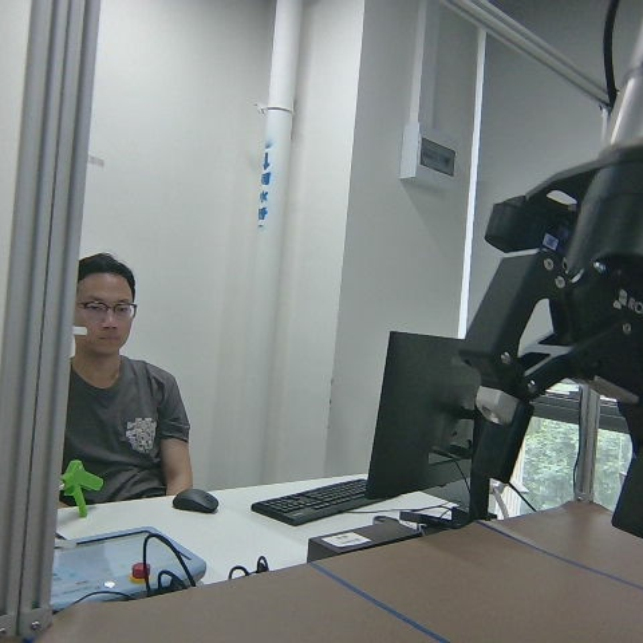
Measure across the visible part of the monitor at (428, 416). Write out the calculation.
True span ≈ 31.7 cm
Edges: (417, 490), (440, 336)
Span in the image = √((440 − 417)² + (490 − 336)²) = 156 px
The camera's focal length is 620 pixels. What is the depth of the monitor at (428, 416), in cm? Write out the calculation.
Depth = focal length × true span ÷ span in the image = 620 × 31.7 ÷ 156 = 126.0 cm
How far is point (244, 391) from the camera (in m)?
2.800
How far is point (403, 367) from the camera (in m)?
1.175
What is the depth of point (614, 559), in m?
1.042
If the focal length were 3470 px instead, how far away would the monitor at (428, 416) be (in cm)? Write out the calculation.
Depth = focal length × true span ÷ span in the image = 3470 × 31.7 ÷ 156 = 705.1 cm
